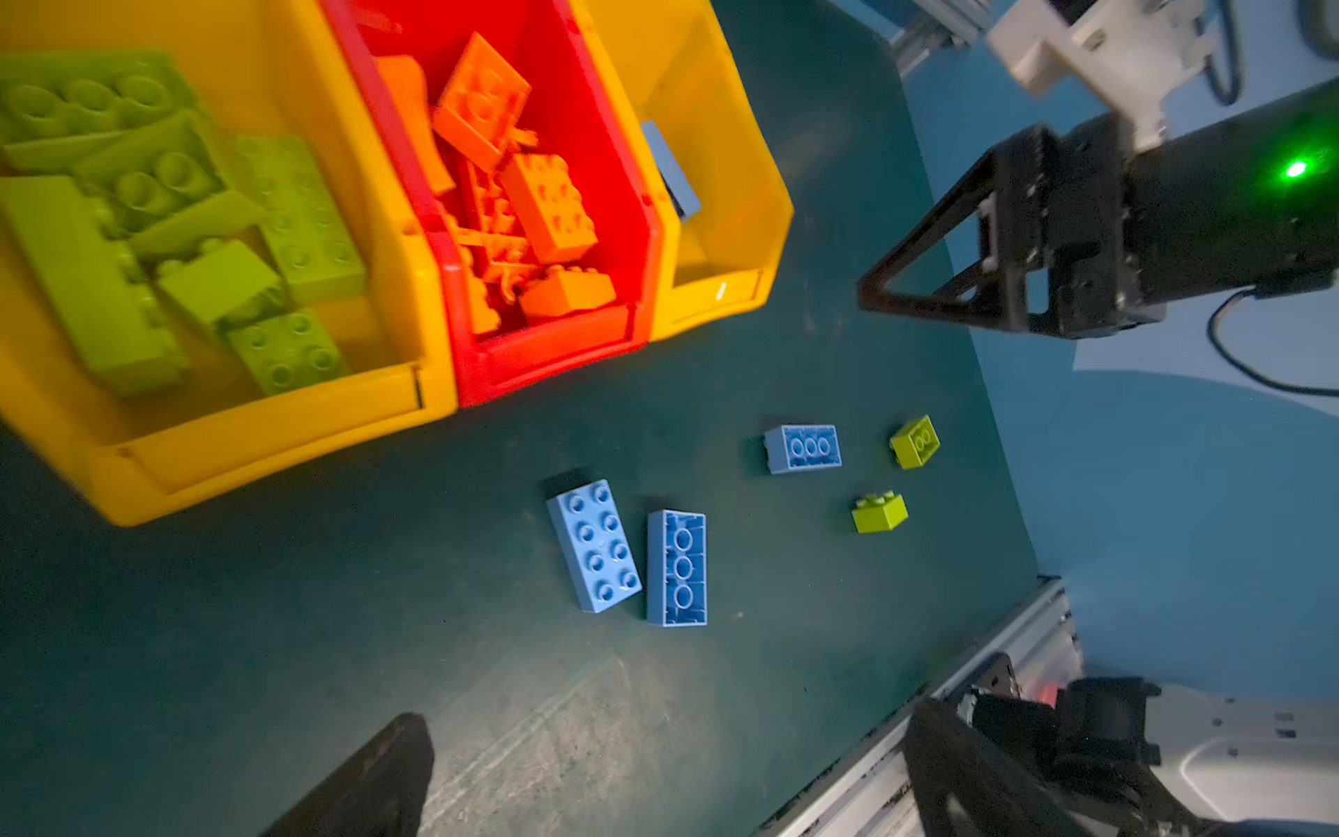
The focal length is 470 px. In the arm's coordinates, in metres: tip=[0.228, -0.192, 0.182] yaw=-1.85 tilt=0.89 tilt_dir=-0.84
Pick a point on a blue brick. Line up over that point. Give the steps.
Blue brick: at (583, 513)
Going straight down, the gripper lands at: (470, 639)
Offset right in the picture: about 0.049 m
Offset up in the picture: about 0.059 m
Picture right, in the arm's axes = (cos(yaw), sin(yaw)) = (cos(-1.85), sin(-1.85)) = (-0.276, -0.961)
Picture up, in the arm's axes = (-sin(yaw), cos(yaw)) = (0.961, -0.276)
Move = offset right * picture right + offset up * picture up = 0.049 * (-0.276, -0.961) + 0.059 * (0.961, -0.276) = (0.043, -0.063) m
New position = tip + move = (0.228, -0.192) + (0.043, -0.063) = (0.271, -0.255) m
Distance to move = sqrt(0.043^2 + (-0.063)^2) = 0.076 m
Lined up before moving (within 0.02 m)? 0.076 >= 0.02, so no
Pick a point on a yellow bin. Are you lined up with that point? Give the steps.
Yellow bin: at (150, 455)
Going straight down, the gripper lands at: (470, 639)
Offset right in the picture: about -0.114 m
Offset up in the picture: about 0.065 m
Picture right, in the arm's axes = (cos(yaw), sin(yaw)) = (cos(-1.85), sin(-1.85)) = (-0.276, -0.961)
Picture up, in the arm's axes = (-sin(yaw), cos(yaw)) = (0.961, -0.276)
Move = offset right * picture right + offset up * picture up = -0.114 * (-0.276, -0.961) + 0.065 * (0.961, -0.276) = (0.094, 0.092) m
New position = tip + move = (0.228, -0.192) + (0.094, 0.092) = (0.322, -0.100) m
Distance to move = sqrt(0.094^2 + 0.092^2) = 0.132 m
Lined up (within 0.02 m)? 0.132 >= 0.02, so no
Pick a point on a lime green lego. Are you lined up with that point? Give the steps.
Lime green lego: at (309, 239)
Going straight down, the gripper lands at: (470, 639)
Offset right in the picture: about -0.087 m
Offset up in the picture: about 0.160 m
Picture right, in the arm's axes = (cos(yaw), sin(yaw)) = (cos(-1.85), sin(-1.85)) = (-0.276, -0.961)
Picture up, in the arm's axes = (-sin(yaw), cos(yaw)) = (0.961, -0.276)
Move = offset right * picture right + offset up * picture up = -0.087 * (-0.276, -0.961) + 0.160 * (0.961, -0.276) = (0.178, 0.039) m
New position = tip + move = (0.228, -0.192) + (0.178, 0.039) = (0.406, -0.153) m
Distance to move = sqrt(0.178^2 + 0.039^2) = 0.182 m
Lined up (within 0.02 m)? 0.182 >= 0.02, so no
